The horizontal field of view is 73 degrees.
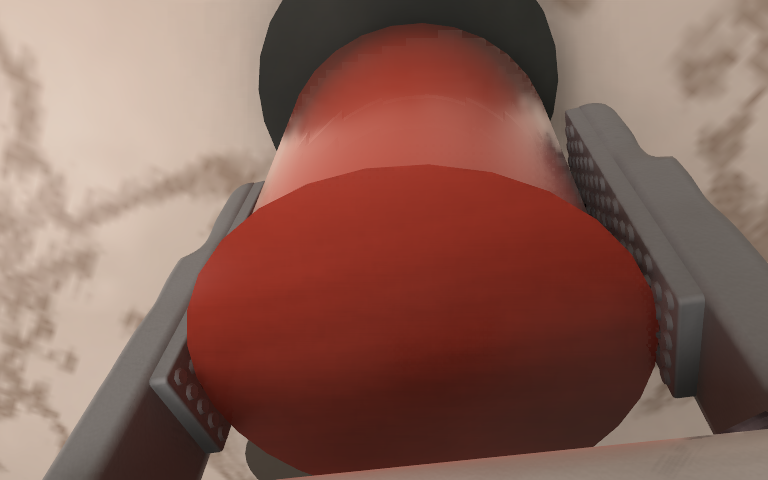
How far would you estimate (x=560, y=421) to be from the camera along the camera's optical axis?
9.6 cm

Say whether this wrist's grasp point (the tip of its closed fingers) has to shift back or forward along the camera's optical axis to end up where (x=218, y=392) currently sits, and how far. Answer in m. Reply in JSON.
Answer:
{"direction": "back", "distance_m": 0.048}

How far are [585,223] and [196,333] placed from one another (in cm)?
6.5

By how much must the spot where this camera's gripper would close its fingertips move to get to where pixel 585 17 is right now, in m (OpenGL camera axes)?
(0.056, 0.054, -0.022)

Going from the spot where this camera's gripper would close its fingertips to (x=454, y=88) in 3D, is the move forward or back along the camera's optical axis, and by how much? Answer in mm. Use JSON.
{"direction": "back", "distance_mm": 43}

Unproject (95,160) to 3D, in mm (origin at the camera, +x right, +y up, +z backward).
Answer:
(-112, 31, -201)

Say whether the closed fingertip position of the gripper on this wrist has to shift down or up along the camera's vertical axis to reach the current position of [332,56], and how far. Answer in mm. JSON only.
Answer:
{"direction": "up", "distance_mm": 31}

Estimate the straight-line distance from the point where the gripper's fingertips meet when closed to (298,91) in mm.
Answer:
45

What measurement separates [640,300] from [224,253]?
2.50 inches

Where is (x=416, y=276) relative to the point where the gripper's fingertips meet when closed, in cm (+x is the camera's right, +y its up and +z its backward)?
(-0.4, -2.4, 6.6)

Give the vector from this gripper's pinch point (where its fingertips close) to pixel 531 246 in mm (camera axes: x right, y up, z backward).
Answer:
(12, -19, 71)

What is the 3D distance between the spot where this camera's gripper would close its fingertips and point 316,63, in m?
0.045

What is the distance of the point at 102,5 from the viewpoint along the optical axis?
0.169 meters

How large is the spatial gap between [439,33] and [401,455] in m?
0.100

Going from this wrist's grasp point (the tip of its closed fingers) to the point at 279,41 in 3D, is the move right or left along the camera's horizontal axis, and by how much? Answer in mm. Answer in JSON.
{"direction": "left", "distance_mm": 39}

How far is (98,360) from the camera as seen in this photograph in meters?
0.265

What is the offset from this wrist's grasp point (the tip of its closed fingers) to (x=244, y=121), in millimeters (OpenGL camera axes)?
(-60, 25, -45)

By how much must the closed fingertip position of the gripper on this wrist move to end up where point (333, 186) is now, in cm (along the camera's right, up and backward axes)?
(-1.6, -1.1, 7.5)

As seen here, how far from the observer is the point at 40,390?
280 millimetres

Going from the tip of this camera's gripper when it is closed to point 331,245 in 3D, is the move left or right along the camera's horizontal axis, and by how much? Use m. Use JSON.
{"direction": "left", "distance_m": 0.017}
